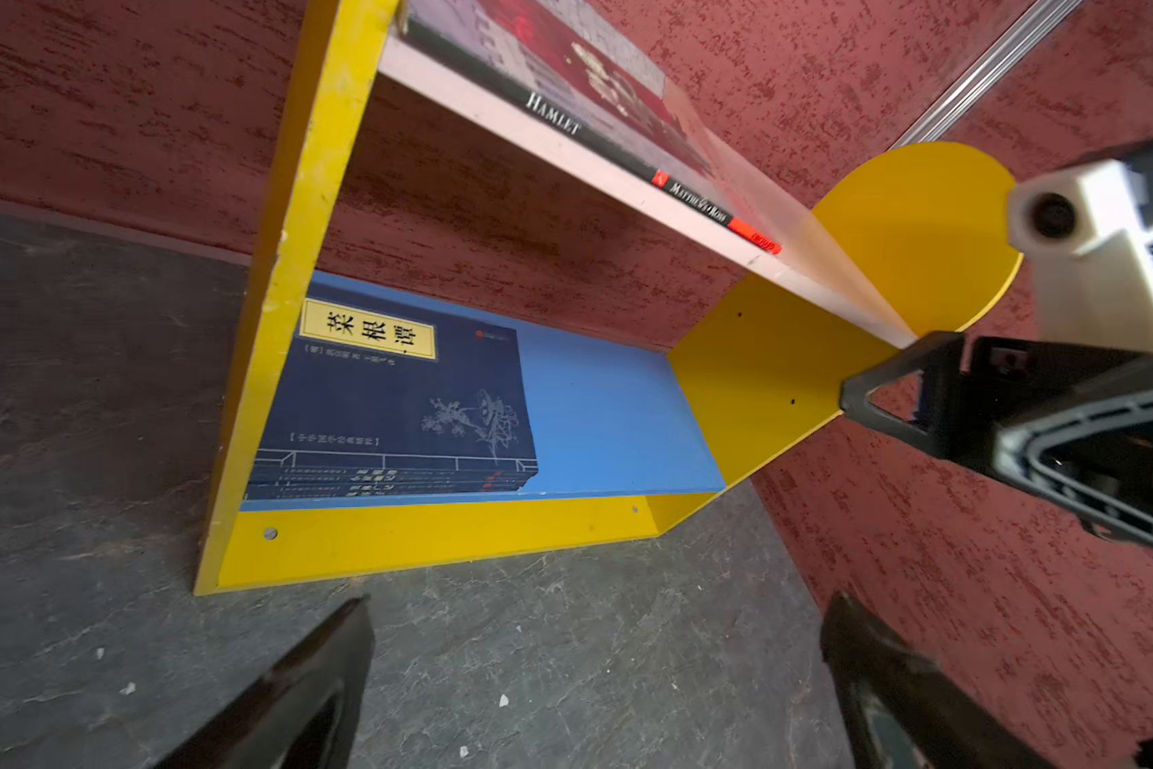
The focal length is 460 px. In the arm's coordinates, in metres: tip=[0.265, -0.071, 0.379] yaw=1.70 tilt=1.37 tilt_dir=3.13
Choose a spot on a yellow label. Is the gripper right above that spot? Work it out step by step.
Yellow label: at (338, 323)
Going straight down, the gripper lands: below the picture
Error right in the picture ≈ -0.097 m
Error up in the picture ≈ 0.226 m
Picture right, in the arm's axes = (cos(yaw), sin(yaw)) = (cos(1.70), sin(1.70)) = (-0.129, 0.992)
Picture up, in the arm's axes = (-sin(yaw), cos(yaw)) = (-0.992, -0.129)
Move = error right × picture right + error up × picture up = -0.097 × (-0.129, 0.992) + 0.226 × (-0.992, -0.129) = (-0.212, -0.125) m
New position = tip + move = (0.265, -0.071) + (-0.212, -0.125) = (0.053, -0.196) m
Length of the move = √((-0.212)² + (-0.125)²) = 0.246 m
Lined up (within 0.02 m)? 0.246 ≥ 0.02, so no
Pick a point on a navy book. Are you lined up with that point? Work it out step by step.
Navy book: at (401, 394)
Going straight down, the gripper lands: below the picture
Error right in the picture ≈ -0.040 m
Error up in the picture ≈ 0.197 m
Picture right, in the arm's axes = (cos(yaw), sin(yaw)) = (cos(1.70), sin(1.70)) = (-0.129, 0.992)
Picture up, in the arm's axes = (-sin(yaw), cos(yaw)) = (-0.992, -0.129)
Move = error right × picture right + error up × picture up = -0.040 × (-0.129, 0.992) + 0.197 × (-0.992, -0.129) = (-0.190, -0.065) m
New position = tip + move = (0.265, -0.071) + (-0.190, -0.065) = (0.075, -0.136) m
Length of the move = √((-0.190)² + (-0.065)²) = 0.201 m
Lined up (within 0.02 m)? 0.201 ≥ 0.02, so no
